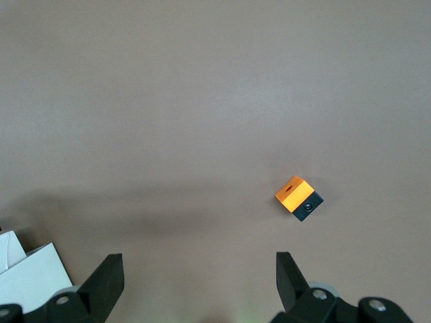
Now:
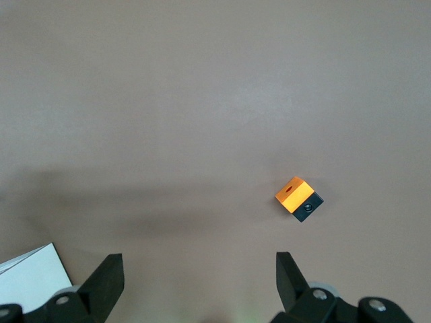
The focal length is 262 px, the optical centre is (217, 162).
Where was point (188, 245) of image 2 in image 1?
[189, 245]
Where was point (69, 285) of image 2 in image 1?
[69, 285]
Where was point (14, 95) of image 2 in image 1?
[14, 95]
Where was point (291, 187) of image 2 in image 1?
[291, 186]
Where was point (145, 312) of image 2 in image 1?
[145, 312]
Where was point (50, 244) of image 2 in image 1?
[50, 244]
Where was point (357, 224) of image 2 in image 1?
[358, 223]
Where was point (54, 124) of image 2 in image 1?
[54, 124]
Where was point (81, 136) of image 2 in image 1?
[81, 136]
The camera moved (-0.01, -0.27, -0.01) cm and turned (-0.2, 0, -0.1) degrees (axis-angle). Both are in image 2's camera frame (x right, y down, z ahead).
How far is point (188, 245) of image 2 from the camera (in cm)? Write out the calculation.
Same point in image 1: (189, 245)
Lens distortion: small
With the camera's turn undone = (189, 245) rotated by (0.2, 0, 0.1) degrees = (189, 244)
Shift in x = 189 − 188 = 1 px, too small to triangulate
Depth by eye ≈ 66.9 cm
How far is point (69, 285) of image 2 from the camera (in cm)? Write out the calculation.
Same point in image 1: (69, 285)
Lens distortion: small
With the camera's turn undone = (69, 285) rotated by (0.2, 0, 0.1) degrees = (69, 284)
Shift in y = 284 − 285 = -1 px, too small to triangulate
Depth by eye ≈ 66.7 cm
